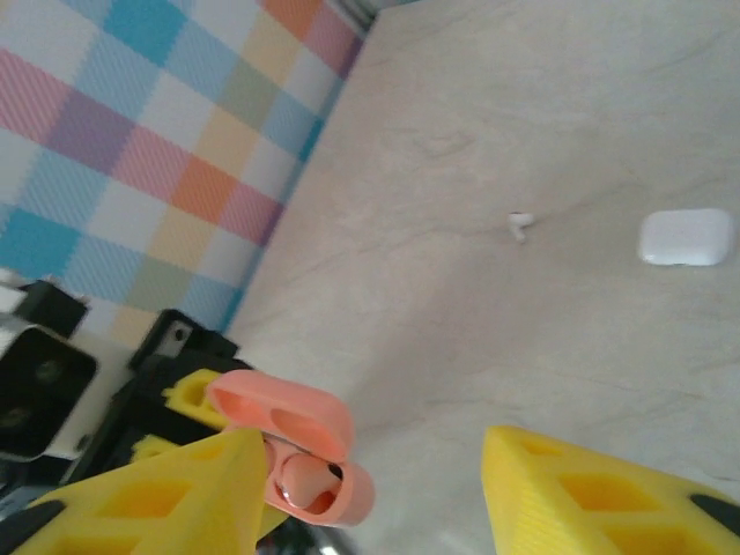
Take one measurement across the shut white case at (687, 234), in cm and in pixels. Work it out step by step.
Physical size ≈ 4.4 cm
Edge pixels: (687, 209), (687, 265)
Apparent size = 265 - 209 = 56 px
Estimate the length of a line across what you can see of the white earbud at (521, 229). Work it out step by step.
Physical size ≈ 2.9 cm
Edge pixels: (521, 213), (521, 242)
Apparent size = 242 - 213 = 29 px
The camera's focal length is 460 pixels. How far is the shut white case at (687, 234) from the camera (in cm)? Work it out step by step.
Depth = focal length * physical size / apparent size = 460 * 4.4 / 56 = 36.1 cm
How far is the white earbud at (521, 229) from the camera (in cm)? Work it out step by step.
Depth = focal length * physical size / apparent size = 460 * 2.9 / 29 = 46.0 cm
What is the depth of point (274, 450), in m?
0.147
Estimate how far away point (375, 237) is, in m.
0.607
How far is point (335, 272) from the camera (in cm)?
63.7
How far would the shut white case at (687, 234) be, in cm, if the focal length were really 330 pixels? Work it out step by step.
Depth = focal length * physical size / apparent size = 330 * 4.4 / 56 = 25.9 cm
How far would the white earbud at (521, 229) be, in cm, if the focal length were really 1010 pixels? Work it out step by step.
Depth = focal length * physical size / apparent size = 1010 * 2.9 / 29 = 101.0 cm
